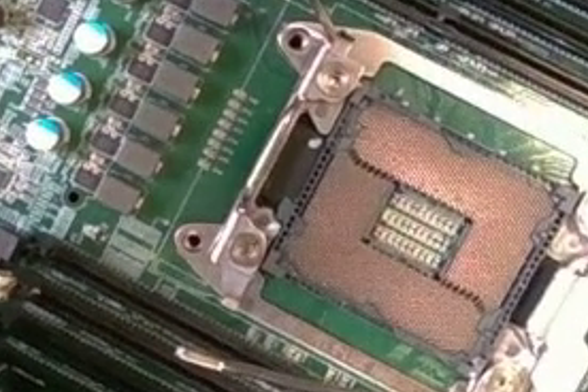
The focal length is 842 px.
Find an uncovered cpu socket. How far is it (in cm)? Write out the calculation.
Pixel: (412, 213)
Endpoints: (305, 173), (528, 282)
Apparent size = √((528 − 305)² + (282 − 173)²) = 248 px
Actual size ≈ 6.0 cm
Distance from the camera = focal length × actual size / apparent size = 842 × 6.0 / 248 = 20.4 cm
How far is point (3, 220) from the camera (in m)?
0.217
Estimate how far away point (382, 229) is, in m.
0.207
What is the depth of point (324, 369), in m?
0.212
